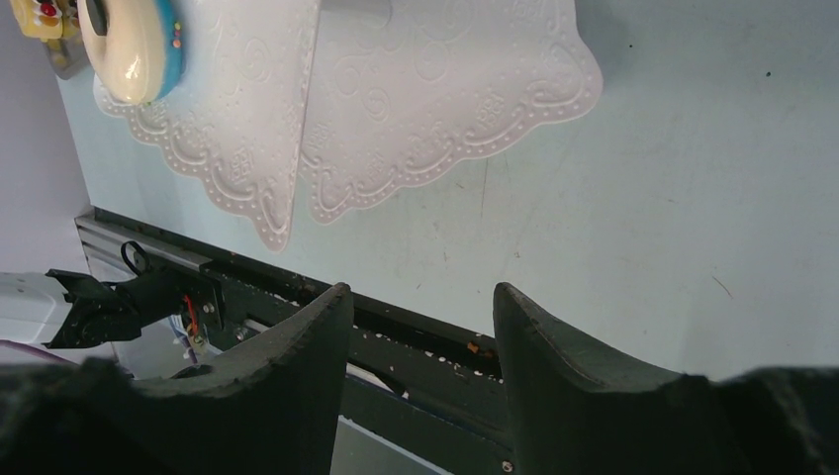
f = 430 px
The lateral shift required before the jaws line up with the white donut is 137 mm to the left.
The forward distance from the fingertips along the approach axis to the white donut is 114 mm.
